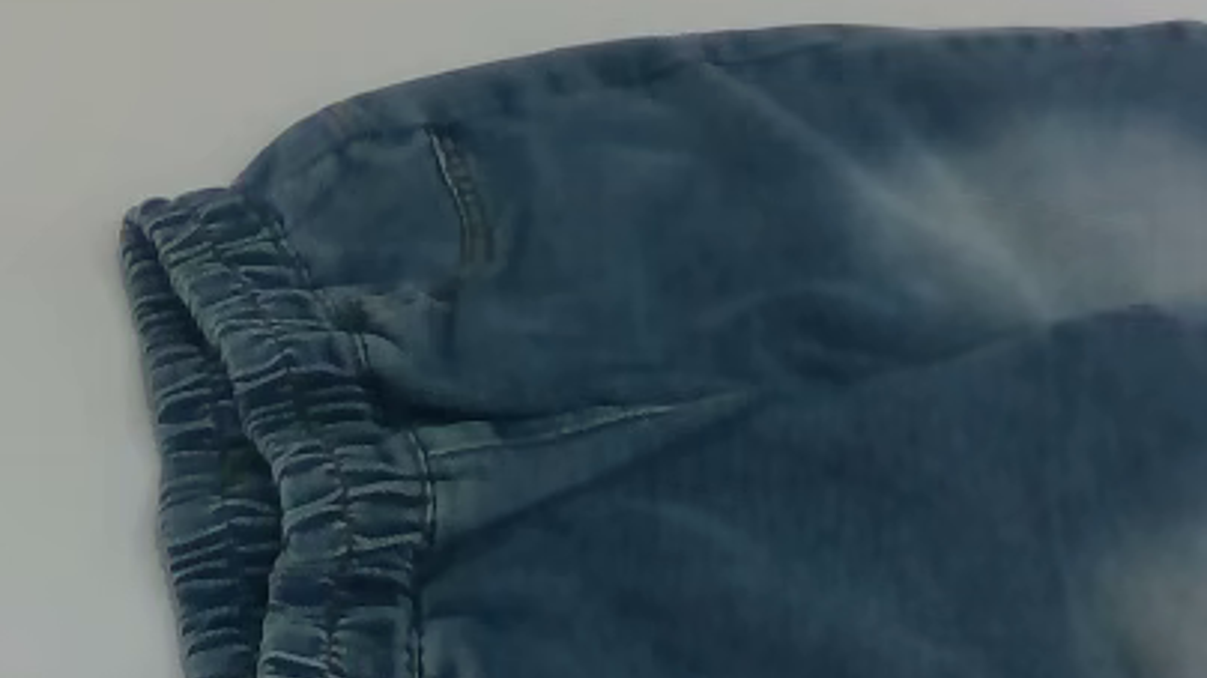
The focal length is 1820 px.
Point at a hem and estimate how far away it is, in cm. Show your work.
Pixel: (294, 500)
Endpoints: (161, 548), (428, 513)
Size in pixels = √((428 - 161)² + (548 - 513)²) = 269 px
Actual size ≈ 7.9 cm
Depth = focal length × actual size / size in pixels = 1820 × 7.9 / 269 = 53.4 cm
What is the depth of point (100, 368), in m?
0.592
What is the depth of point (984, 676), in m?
0.514
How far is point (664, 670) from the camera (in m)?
0.509
